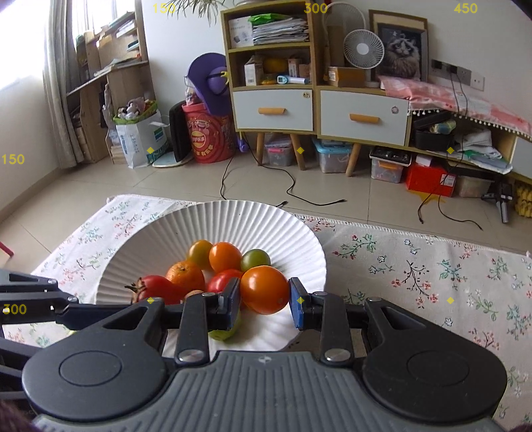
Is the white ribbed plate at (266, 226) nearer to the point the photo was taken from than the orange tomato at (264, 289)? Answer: Nope
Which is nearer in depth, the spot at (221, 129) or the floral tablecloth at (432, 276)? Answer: The floral tablecloth at (432, 276)
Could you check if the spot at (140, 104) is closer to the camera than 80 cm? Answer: Nope
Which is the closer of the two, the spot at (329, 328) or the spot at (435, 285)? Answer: The spot at (329, 328)
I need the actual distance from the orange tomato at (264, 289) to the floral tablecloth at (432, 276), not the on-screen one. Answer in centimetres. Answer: 19.5 cm
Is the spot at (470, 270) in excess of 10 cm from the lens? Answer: Yep
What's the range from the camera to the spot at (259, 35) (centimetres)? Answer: 77.4 cm
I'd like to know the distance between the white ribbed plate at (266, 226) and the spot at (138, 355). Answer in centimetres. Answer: 21.1 cm
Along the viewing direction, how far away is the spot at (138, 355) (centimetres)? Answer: 4.9 cm
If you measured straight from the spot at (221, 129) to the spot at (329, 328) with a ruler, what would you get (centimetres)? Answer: 129.0 cm
